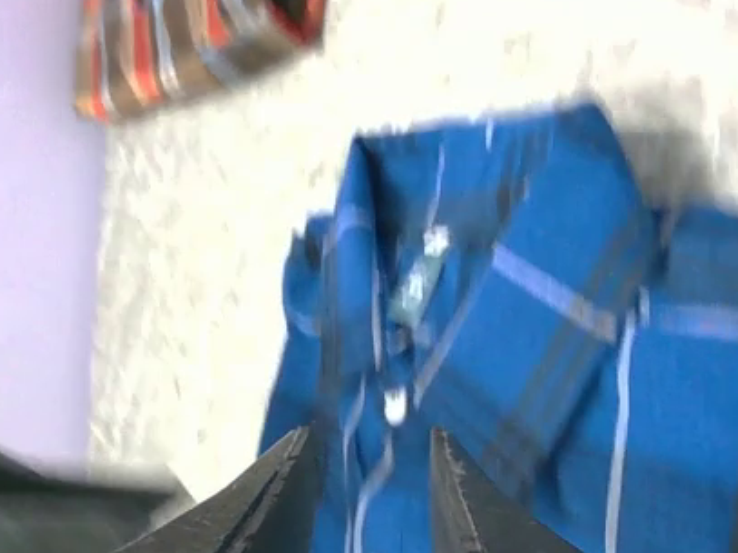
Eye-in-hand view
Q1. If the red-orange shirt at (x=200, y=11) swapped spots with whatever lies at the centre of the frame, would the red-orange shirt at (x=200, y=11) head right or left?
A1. right

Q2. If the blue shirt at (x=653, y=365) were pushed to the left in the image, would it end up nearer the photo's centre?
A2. yes

